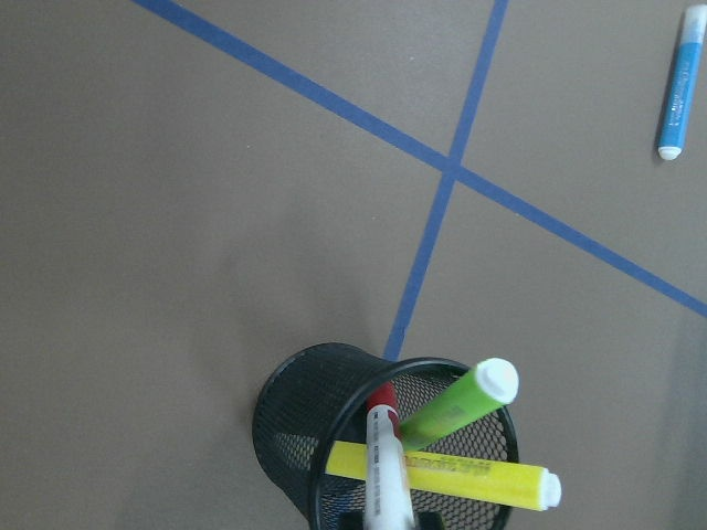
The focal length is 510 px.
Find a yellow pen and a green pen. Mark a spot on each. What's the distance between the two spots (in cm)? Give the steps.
Yellow pen: at (442, 468), depth ~ 18.9 cm
Green pen: at (457, 402), depth ~ 17.0 cm
Offset across the image ~ 3.0 cm
Depth offset = 18.9 - 17.0 = 1.9 cm
Distance = sqrt(offset across the image**2 + depth offset**2) = sqrt(3.0**2 + 1.9**2) = 3.6 cm
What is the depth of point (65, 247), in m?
0.23
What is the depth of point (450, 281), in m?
0.31
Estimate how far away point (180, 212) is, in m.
0.24
